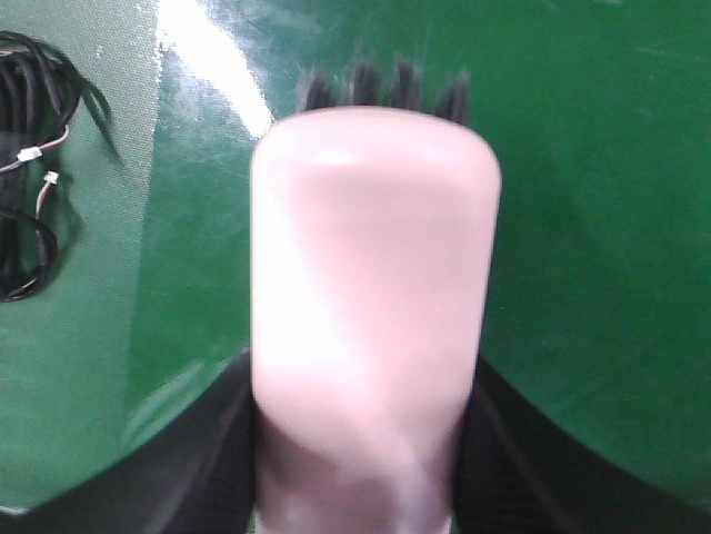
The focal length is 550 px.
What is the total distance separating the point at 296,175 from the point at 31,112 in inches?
7.19

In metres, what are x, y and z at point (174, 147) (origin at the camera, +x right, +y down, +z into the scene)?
(-0.077, -0.044, 0.235)

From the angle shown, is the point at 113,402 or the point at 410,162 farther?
the point at 113,402

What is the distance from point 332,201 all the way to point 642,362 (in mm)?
214

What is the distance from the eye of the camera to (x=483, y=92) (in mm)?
222

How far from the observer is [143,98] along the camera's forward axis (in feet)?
0.758

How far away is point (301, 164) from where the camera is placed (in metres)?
0.087

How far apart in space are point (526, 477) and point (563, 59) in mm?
184

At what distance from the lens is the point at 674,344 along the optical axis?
0.799 feet

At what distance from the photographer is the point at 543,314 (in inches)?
9.59

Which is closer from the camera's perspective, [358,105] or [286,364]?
[286,364]

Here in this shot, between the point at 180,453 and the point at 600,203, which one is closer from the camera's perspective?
the point at 180,453

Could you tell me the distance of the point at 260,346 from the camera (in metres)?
0.101

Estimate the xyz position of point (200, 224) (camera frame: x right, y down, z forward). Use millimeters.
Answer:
(-69, -11, 243)

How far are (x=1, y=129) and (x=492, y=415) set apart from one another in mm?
216

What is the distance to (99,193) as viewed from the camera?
24.2 cm

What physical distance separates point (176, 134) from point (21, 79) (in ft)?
0.201

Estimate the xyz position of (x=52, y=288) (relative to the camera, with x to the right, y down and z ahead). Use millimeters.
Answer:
(-140, 18, 255)

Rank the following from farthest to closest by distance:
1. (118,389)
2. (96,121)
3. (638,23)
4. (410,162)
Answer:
(118,389) → (96,121) → (638,23) → (410,162)

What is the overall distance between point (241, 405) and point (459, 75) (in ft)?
0.552

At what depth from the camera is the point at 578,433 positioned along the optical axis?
0.258 metres

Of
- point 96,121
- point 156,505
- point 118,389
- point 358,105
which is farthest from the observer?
point 118,389

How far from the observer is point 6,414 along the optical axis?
10.71 inches
